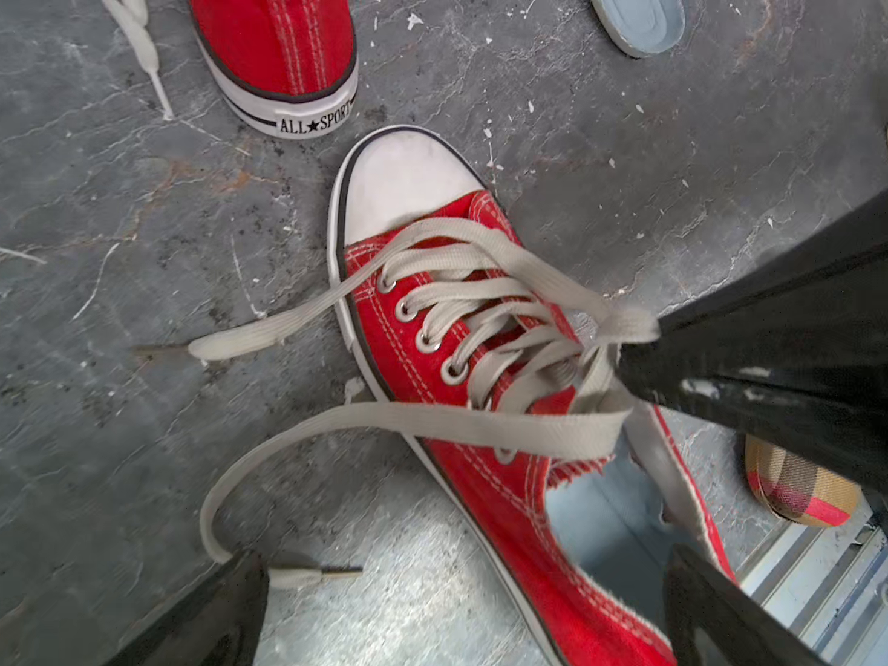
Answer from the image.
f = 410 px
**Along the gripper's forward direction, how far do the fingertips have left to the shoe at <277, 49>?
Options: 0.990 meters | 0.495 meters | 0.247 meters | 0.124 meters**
0.124 meters

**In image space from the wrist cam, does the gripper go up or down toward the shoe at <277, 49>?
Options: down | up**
up

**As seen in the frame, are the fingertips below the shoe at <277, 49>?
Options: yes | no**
yes

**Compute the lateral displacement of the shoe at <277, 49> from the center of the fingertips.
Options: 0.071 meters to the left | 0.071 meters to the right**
0.071 meters to the left

